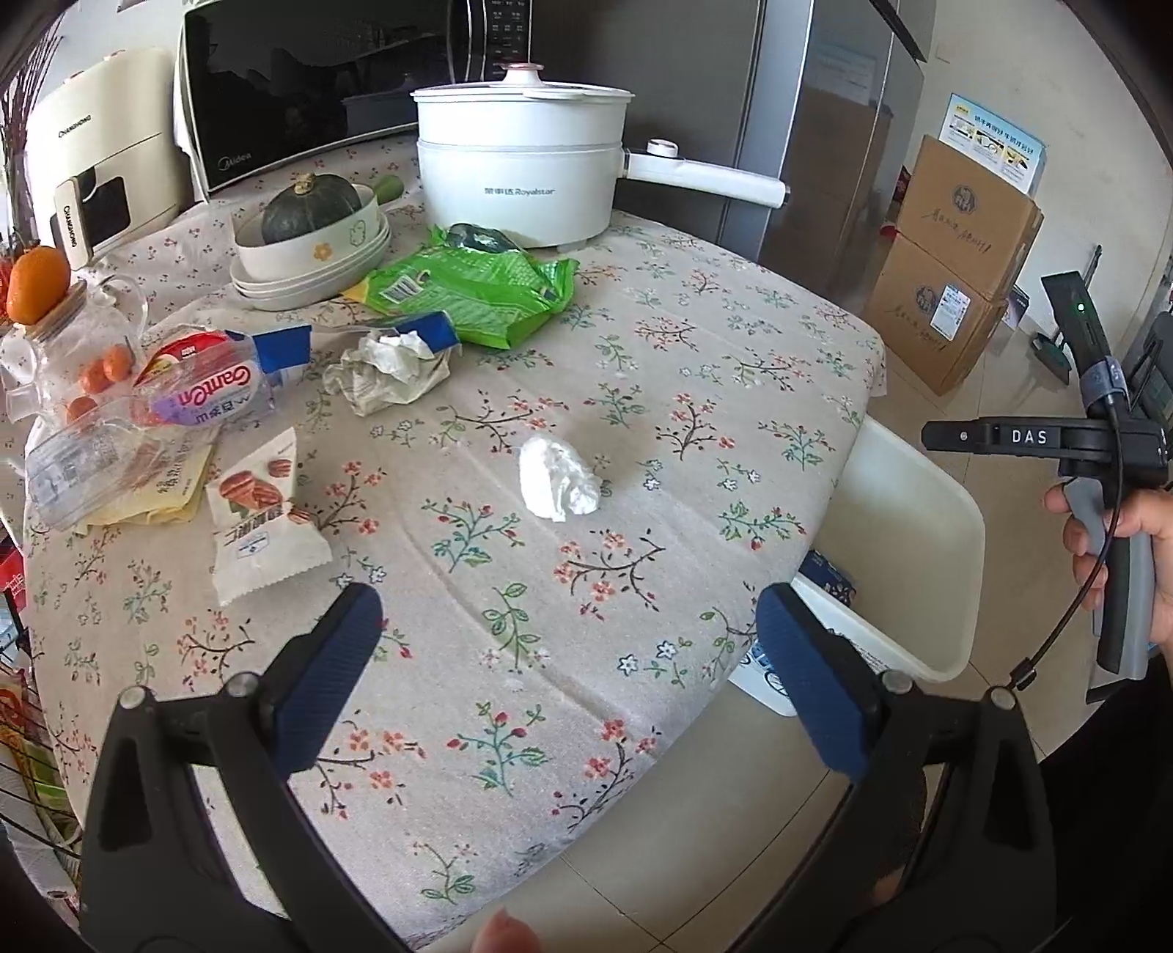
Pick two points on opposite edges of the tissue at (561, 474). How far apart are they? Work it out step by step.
Physical size ≈ 3.6 cm
Endpoints: (520, 487), (588, 466)
Size in pixels = √((588 - 520)² + (487 - 466)²) = 71 px
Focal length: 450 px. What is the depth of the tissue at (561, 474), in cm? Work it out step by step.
Distance from the camera = focal length × physical size / size in pixels = 450 × 3.6 / 71 = 22.8 cm
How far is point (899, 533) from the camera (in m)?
0.40
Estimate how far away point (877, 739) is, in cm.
5.3
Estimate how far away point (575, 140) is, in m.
0.34
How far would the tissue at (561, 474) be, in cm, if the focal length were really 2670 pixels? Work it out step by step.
Distance from the camera = focal length × physical size / size in pixels = 2670 × 3.6 / 71 = 135.4 cm
